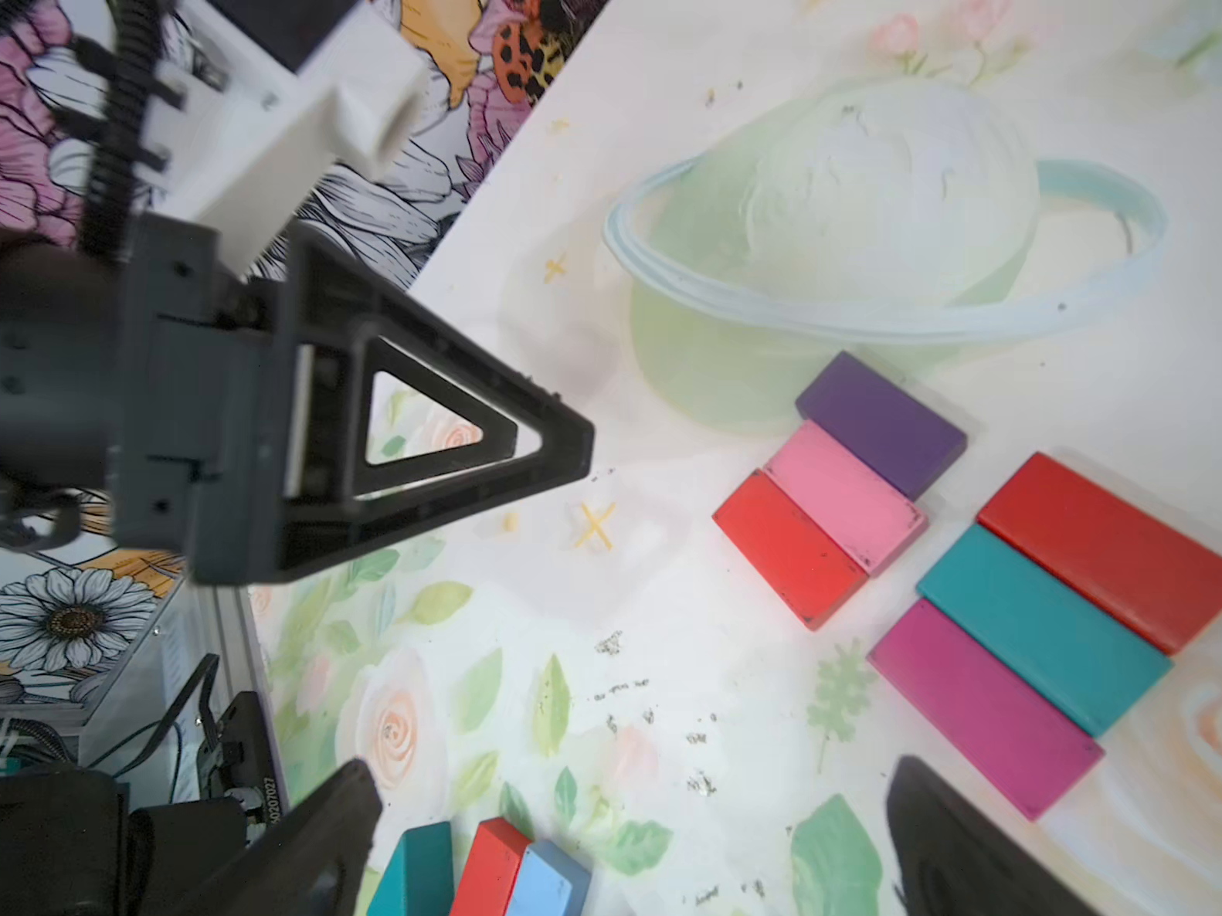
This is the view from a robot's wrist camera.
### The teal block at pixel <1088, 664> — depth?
155 mm

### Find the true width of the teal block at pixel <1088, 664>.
29 mm

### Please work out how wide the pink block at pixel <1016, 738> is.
28 mm

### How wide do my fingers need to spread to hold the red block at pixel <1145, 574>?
29 mm

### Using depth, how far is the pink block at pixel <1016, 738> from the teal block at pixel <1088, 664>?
29 mm

